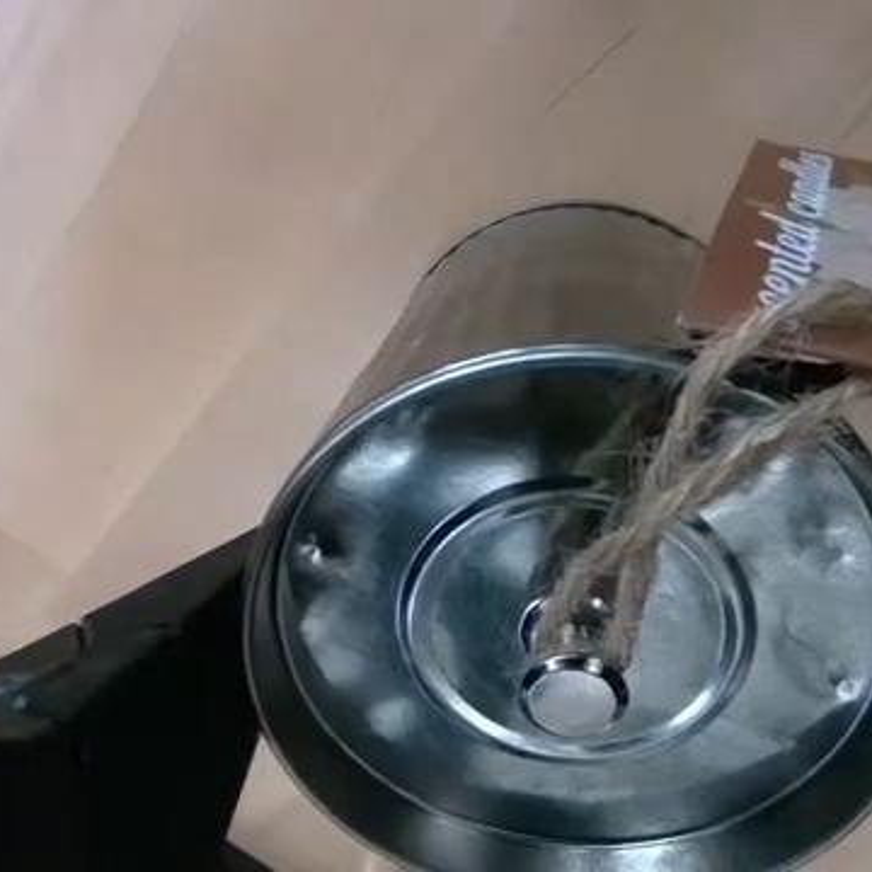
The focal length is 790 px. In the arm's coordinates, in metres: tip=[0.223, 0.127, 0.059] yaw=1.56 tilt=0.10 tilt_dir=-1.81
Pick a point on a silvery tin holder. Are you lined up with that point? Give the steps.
Silvery tin holder: pixel (589, 635)
Where the gripper would land: (565, 581)
Gap right in the image ≈ 0.003 m
Gap up in the image ≈ 0.007 m (measured parallel to the ground, though from here the point appears below the landing spot)
Image right, in the arm's axes = (cos(yaw), sin(yaw)) = (cos(1.56), sin(1.56)) = (0.011, 1.000)
Image up, in the arm's axes = (-sin(yaw), cos(yaw)) = (-1.000, 0.011)
Move = gap right · image right + gap up · image up = 0.003 · (0.011, 1.000) + 0.007 · (-1.000, 0.011) = (-0.007, 0.003) m
New position = tip + move = (0.223, 0.127) + (-0.007, 0.003) = (0.216, 0.130) m
Length of the move = √((-0.007)² + 0.003²) = 0.008 m
Lined up (within 0.02 m)? 0.008 < 0.02, so yes
